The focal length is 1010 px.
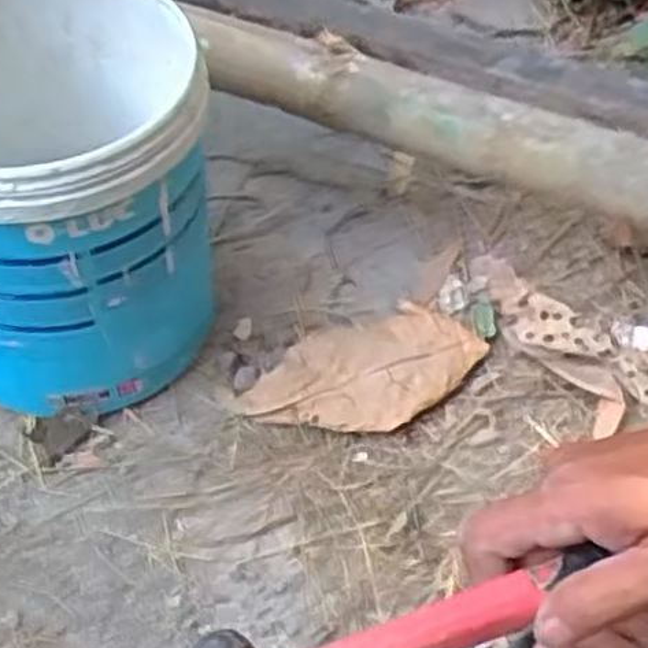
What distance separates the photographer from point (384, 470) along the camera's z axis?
0.563 meters

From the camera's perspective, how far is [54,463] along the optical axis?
21.97 inches

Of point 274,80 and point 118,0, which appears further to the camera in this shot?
point 274,80

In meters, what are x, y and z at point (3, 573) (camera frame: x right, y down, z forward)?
(-0.170, 0.132, 0.524)

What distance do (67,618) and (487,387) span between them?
0.891 ft

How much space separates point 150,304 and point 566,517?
0.256 metres

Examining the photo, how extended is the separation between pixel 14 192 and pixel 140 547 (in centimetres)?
20.6

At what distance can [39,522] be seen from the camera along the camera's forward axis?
54.1 centimetres

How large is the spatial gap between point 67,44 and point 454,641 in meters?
0.388

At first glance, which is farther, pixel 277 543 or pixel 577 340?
pixel 577 340

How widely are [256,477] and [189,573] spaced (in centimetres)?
6.7

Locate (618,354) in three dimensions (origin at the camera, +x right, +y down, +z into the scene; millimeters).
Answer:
(173, 18, 602)

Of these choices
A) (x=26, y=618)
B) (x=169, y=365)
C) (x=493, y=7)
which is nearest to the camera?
(x=26, y=618)

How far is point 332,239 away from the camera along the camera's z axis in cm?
67.2

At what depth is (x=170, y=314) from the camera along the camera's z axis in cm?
55.8

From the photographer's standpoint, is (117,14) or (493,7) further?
(493,7)

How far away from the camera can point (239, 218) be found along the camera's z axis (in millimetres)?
680

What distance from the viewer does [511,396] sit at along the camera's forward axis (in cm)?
59.9

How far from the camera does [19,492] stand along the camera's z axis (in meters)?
0.551

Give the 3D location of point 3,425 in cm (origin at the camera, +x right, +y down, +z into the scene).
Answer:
(-18.5, 5.9, 57.5)

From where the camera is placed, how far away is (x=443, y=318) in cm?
62.4

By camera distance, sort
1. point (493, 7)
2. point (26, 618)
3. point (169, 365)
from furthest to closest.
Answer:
1. point (493, 7)
2. point (169, 365)
3. point (26, 618)
